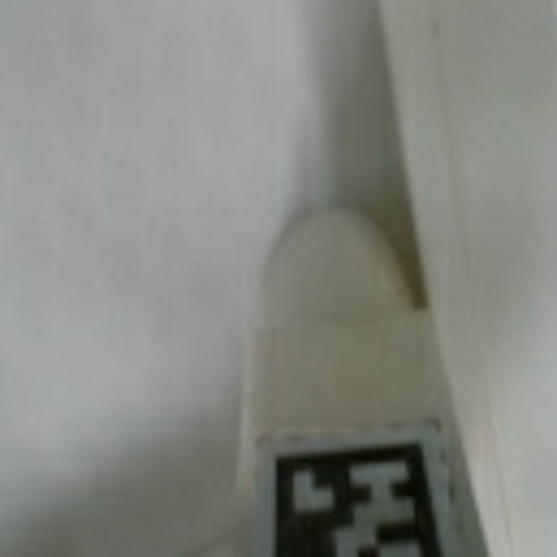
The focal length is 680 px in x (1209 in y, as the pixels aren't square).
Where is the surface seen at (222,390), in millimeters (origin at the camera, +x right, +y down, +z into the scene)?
(-12, 14, 146)

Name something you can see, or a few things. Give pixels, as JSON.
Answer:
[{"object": "leg", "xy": [369, 438]}]

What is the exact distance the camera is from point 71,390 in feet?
0.485

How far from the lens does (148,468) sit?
0.152 meters

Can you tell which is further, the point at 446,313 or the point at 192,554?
the point at 192,554

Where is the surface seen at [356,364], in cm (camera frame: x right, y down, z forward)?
(1.2, 0.7, 10.3)

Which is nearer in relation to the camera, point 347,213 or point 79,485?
point 347,213

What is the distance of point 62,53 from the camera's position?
13.1 centimetres

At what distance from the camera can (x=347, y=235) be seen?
129 millimetres

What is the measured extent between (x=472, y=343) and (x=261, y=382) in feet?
0.118

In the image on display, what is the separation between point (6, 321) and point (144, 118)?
40mm

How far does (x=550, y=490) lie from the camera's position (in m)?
0.117

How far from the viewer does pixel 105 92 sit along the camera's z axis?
0.433 feet

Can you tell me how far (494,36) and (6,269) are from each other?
98 millimetres

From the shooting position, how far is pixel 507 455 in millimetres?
116

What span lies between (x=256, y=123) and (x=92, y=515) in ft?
0.213

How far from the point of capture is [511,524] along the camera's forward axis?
12.0 centimetres
